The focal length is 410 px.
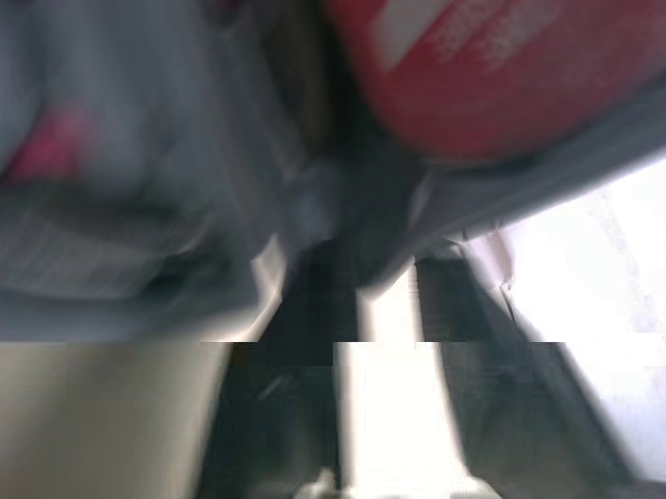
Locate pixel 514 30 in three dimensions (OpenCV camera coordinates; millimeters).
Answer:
(34, -42, 75)

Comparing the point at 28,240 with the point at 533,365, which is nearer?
the point at 533,365

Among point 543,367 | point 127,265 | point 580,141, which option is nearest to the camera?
point 543,367

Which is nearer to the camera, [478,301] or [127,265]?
[478,301]

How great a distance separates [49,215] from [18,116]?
2.3cm

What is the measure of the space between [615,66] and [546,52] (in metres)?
0.013

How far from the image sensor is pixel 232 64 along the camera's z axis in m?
0.102

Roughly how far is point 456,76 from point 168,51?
0.065 metres

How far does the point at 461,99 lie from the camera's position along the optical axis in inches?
3.14

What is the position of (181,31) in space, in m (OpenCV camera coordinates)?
(-0.036, -0.052, 0.095)

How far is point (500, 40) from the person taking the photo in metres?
0.077

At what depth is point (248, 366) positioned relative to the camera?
0.198ft

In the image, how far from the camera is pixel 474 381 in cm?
6.4

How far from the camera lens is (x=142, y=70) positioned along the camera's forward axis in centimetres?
9.2

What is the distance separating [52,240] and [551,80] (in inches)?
4.72

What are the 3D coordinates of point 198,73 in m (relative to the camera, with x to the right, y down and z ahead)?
(-0.034, -0.044, 0.099)

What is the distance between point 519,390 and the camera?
0.198 ft

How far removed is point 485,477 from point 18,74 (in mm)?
120

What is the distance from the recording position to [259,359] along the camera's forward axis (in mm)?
61

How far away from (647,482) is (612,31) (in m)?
0.073

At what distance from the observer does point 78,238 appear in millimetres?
103

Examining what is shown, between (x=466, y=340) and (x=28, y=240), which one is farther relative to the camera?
(x=28, y=240)

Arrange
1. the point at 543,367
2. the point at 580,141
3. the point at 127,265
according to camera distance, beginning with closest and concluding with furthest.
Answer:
1. the point at 543,367
2. the point at 580,141
3. the point at 127,265
